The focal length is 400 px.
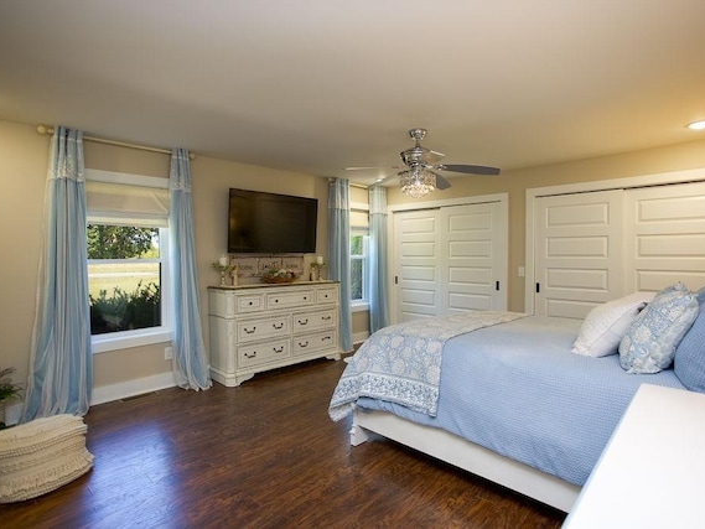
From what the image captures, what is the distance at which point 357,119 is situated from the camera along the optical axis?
3072mm

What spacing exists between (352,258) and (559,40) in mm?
4220

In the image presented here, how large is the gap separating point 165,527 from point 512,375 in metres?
1.84

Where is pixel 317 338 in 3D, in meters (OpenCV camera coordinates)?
(-0.41, 0.88, 4.81)

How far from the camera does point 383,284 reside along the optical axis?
5900 mm

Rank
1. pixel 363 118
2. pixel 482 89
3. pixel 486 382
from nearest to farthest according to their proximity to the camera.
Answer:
pixel 486 382 < pixel 482 89 < pixel 363 118

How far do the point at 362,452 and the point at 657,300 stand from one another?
6.23ft

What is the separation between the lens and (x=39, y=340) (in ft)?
10.5

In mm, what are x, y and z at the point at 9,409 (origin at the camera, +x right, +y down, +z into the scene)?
(-2626, 1110, 3158)

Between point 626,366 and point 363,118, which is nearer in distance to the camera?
point 626,366

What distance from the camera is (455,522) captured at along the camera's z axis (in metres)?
1.94

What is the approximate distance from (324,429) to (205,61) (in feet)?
8.24

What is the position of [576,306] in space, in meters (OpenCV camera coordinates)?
(2.45, 0.46, 4.32)

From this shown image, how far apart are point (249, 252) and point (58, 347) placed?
188 cm

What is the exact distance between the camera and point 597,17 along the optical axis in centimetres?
175

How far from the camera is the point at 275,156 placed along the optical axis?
426cm

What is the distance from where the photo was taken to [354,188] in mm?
5774

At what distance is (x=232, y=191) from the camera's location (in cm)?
427

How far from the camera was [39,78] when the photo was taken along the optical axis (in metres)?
2.40

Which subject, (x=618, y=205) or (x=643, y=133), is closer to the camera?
(x=643, y=133)

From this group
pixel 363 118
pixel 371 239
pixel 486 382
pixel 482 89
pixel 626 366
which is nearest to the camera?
pixel 626 366

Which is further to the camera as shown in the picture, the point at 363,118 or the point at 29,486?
the point at 363,118

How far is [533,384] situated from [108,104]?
10.4 ft
